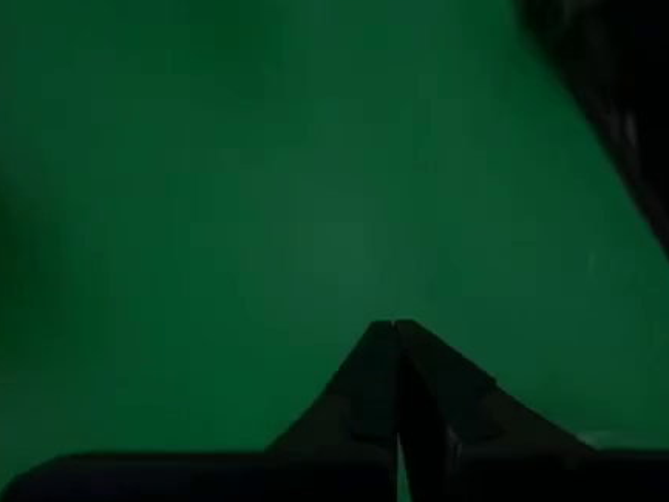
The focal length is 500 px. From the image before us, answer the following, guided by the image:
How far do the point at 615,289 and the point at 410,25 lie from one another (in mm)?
247

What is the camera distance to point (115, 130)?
0.388 m

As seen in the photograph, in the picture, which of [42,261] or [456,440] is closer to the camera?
[456,440]

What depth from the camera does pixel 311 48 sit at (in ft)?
1.288

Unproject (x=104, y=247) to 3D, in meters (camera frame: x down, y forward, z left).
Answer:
(-0.002, 0.365, 0.167)

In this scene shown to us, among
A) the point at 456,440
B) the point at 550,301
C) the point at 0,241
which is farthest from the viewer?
the point at 0,241

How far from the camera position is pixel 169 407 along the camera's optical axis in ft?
1.096

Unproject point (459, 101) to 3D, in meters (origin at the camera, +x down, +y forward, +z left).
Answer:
(-0.111, 0.372, -0.093)

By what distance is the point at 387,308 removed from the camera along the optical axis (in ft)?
1.112

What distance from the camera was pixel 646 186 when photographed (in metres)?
0.346

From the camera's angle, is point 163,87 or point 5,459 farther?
point 163,87

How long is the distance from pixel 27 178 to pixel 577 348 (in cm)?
41.5

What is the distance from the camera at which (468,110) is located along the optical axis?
37.0 cm

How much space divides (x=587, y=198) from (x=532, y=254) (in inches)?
2.26

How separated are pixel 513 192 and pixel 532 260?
0.050 meters

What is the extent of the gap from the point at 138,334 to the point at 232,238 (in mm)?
93

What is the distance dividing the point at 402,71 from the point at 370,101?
0.035 metres

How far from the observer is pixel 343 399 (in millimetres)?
69

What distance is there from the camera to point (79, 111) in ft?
1.295

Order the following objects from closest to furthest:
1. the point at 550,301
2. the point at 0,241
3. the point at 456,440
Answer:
the point at 456,440, the point at 550,301, the point at 0,241

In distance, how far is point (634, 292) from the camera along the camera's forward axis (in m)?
0.327

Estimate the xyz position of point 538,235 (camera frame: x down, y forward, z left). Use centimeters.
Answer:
(-1.1, 34.2, -14.1)

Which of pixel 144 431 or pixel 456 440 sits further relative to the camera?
pixel 144 431
